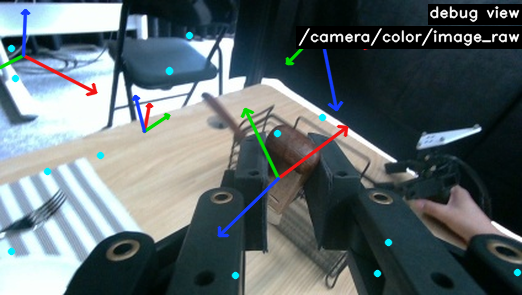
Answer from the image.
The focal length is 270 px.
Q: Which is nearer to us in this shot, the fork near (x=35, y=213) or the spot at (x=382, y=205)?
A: spot at (x=382, y=205)
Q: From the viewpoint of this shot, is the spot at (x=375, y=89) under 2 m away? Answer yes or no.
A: yes
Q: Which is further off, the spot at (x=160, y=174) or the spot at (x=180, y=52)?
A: spot at (x=180, y=52)
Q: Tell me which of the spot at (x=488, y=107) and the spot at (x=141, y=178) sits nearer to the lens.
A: spot at (x=141, y=178)
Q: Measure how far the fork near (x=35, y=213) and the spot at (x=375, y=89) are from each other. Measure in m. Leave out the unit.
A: 1.383
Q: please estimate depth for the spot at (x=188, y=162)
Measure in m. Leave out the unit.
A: 0.462
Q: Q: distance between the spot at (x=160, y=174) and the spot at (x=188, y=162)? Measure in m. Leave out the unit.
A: 0.052
